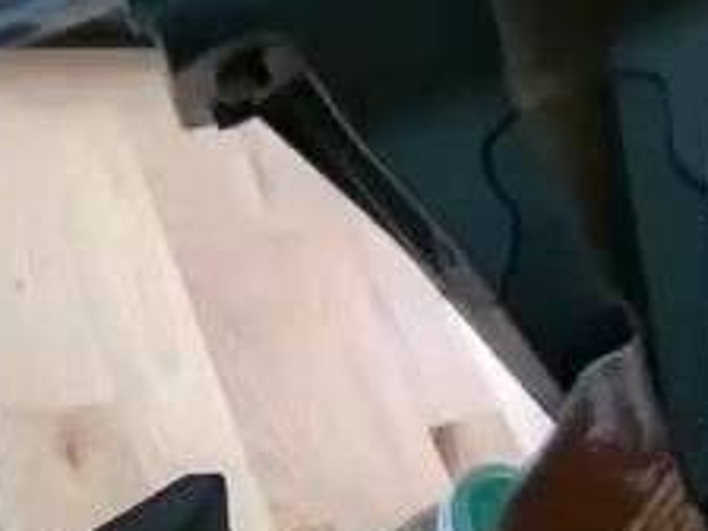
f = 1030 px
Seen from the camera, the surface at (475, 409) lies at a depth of 0.507 meters.
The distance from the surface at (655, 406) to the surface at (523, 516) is 0.020 meters.
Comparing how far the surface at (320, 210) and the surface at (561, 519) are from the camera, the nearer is the surface at (561, 519).
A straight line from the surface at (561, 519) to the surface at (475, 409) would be 0.401 meters long.
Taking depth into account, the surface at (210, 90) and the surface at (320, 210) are 0.436 meters apart.
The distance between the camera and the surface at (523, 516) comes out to 0.111 meters.
